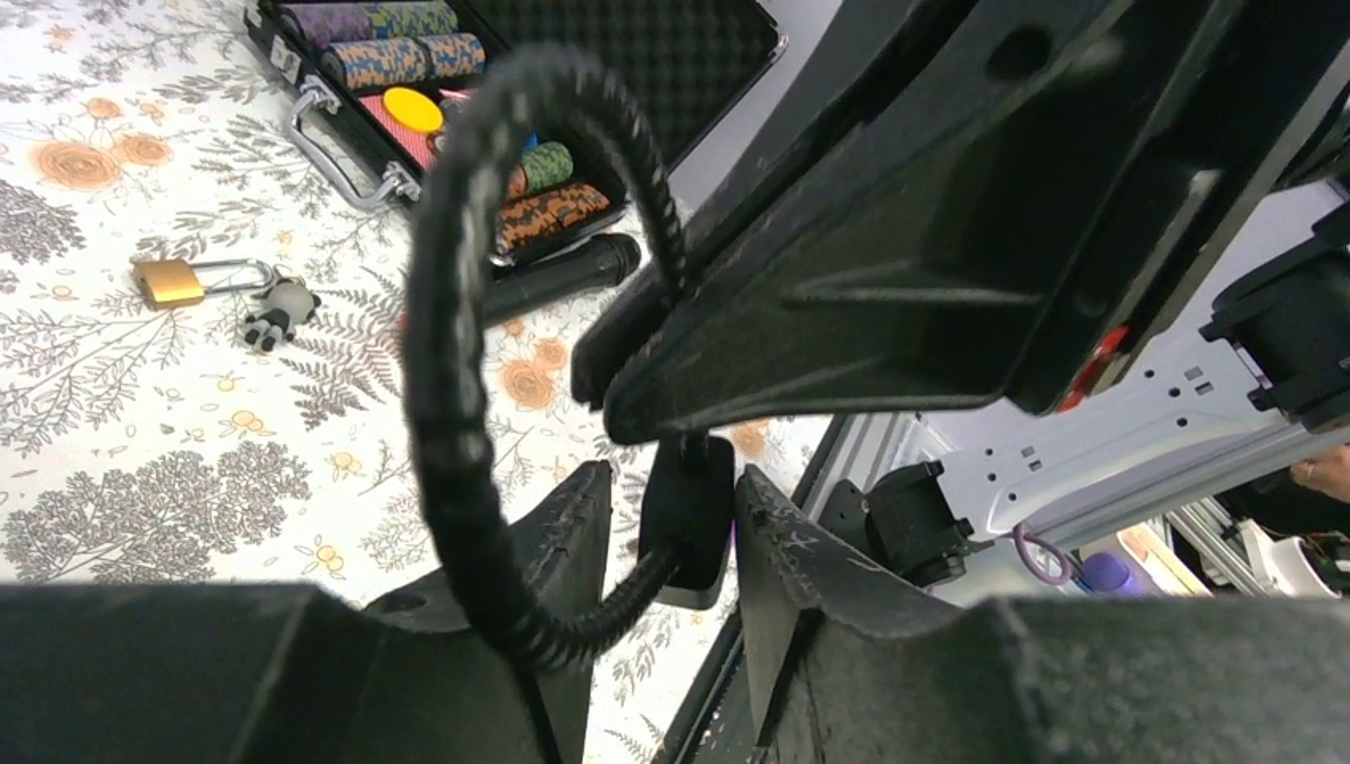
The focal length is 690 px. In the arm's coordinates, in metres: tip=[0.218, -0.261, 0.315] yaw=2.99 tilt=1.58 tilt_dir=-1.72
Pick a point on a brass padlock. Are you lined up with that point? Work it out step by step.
Brass padlock: pixel (166, 277)
Spot straight below the gripper: (668, 475)
Offset right in the picture ≈ -0.183 m
Offset up in the picture ≈ 0.236 m
Picture right, in the arm's axes = (cos(yaw), sin(yaw)) = (cos(2.99), sin(2.99)) = (-0.989, 0.151)
Picture up, in the arm's axes = (-sin(yaw), cos(yaw)) = (-0.151, -0.989)
Move = offset right × picture right + offset up × picture up = -0.183 × (-0.989, 0.151) + 0.236 × (-0.151, -0.989) = (0.145, -0.261) m
Target = tip + move = (0.218, -0.261) + (0.145, -0.261) = (0.363, -0.522) m
Distance to move = √(0.145² + (-0.261)²) = 0.299 m
Lined up (within 0.02 m)? 0.299 ≥ 0.02, so no
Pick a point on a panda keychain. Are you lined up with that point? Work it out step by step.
Panda keychain: pixel (288, 301)
Spot straight below the gripper: (668, 475)
Offset right in the picture ≈ -0.118 m
Offset up in the picture ≈ 0.250 m
Picture right, in the arm's axes = (cos(yaw), sin(yaw)) = (cos(2.99), sin(2.99)) = (-0.989, 0.151)
Picture up, in the arm's axes = (-sin(yaw), cos(yaw)) = (-0.151, -0.989)
Move = offset right × picture right + offset up × picture up = -0.118 × (-0.989, 0.151) + 0.250 × (-0.151, -0.989) = (0.079, -0.265) m
Target = tip + move = (0.218, -0.261) + (0.079, -0.265) = (0.297, -0.526) m
Distance to move = √(0.079² + (-0.265)²) = 0.277 m
Lined up (within 0.02 m)? 0.277 ≥ 0.02, so no
